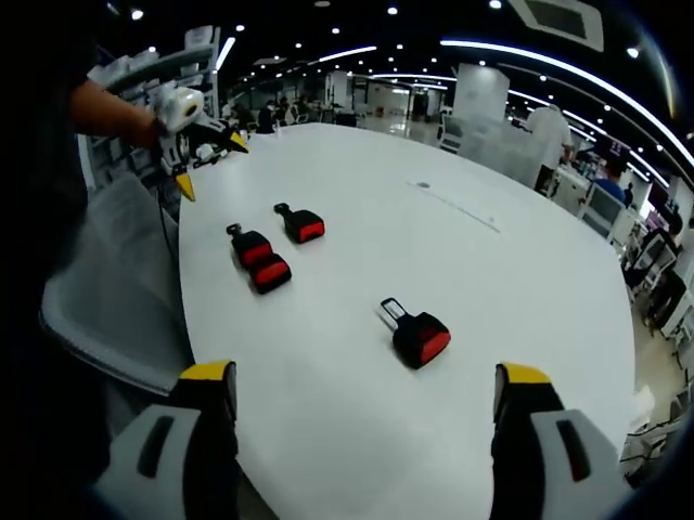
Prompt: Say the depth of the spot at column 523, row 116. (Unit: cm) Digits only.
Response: 294.5

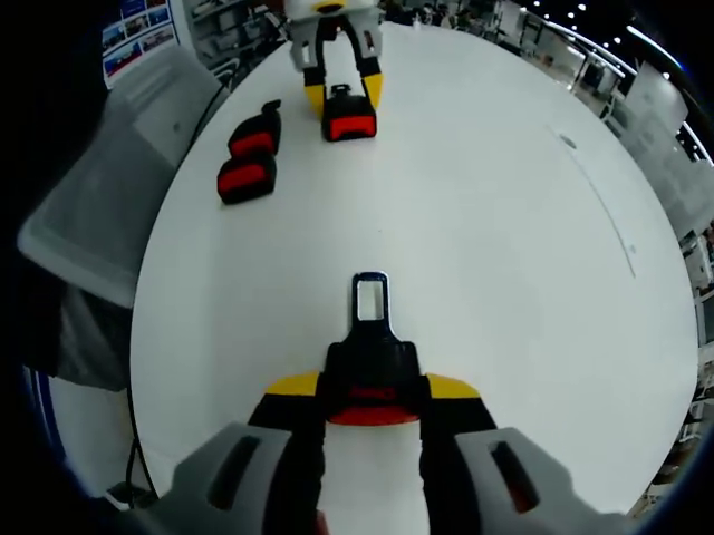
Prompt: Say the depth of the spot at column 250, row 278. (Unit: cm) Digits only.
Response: 15.8

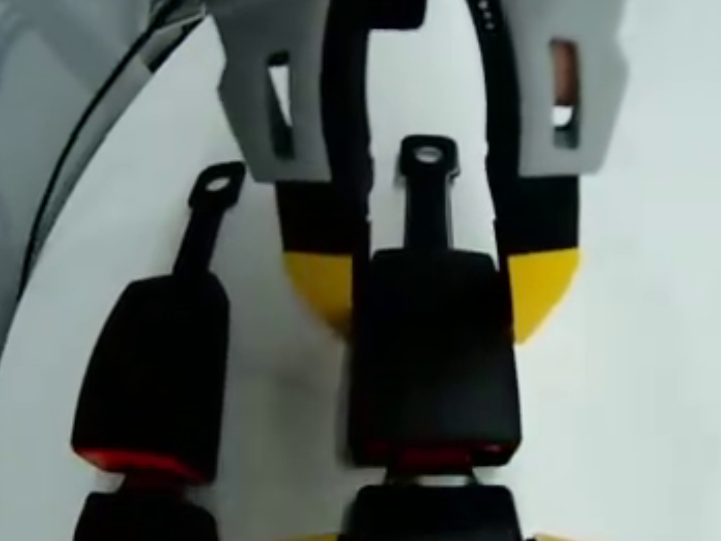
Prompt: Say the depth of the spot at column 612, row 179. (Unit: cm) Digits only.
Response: 20.7

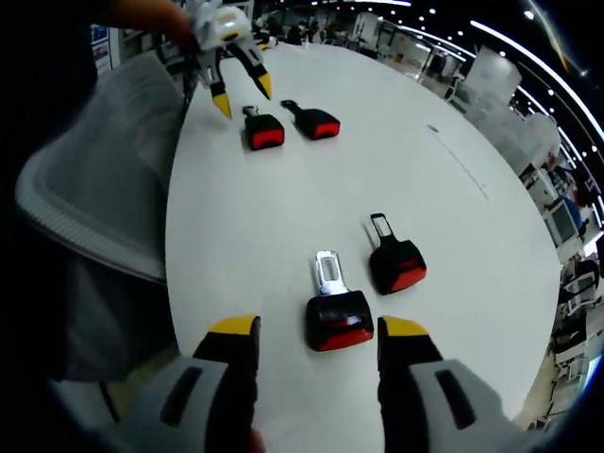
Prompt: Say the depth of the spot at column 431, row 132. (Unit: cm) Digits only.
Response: 41.2

